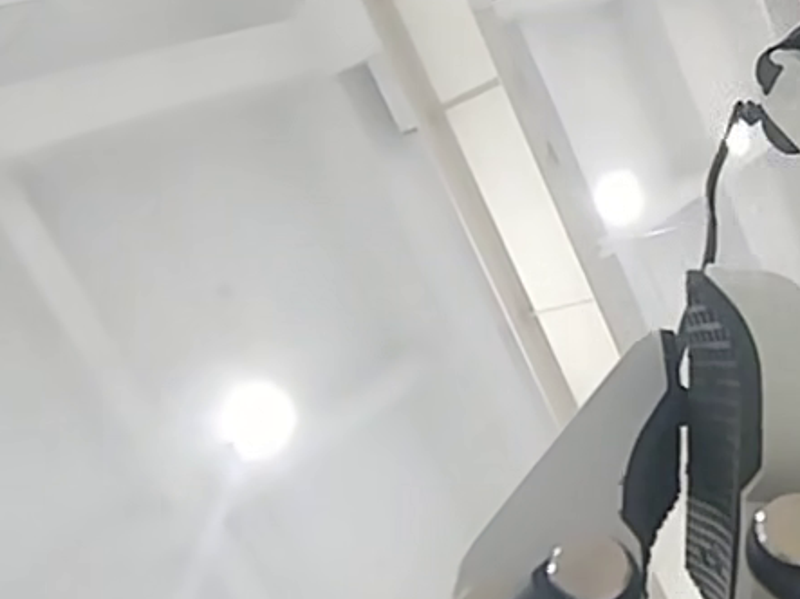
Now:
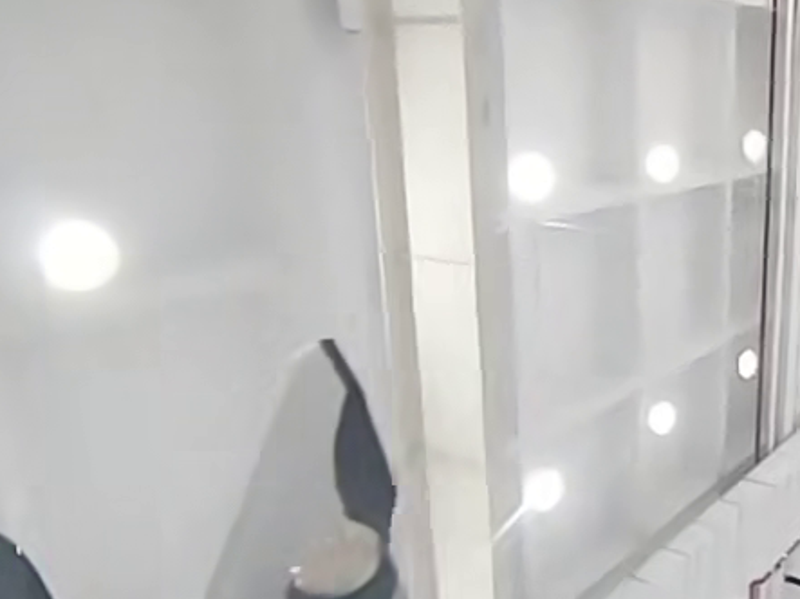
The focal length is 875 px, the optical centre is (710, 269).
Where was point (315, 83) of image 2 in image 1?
[403, 189]
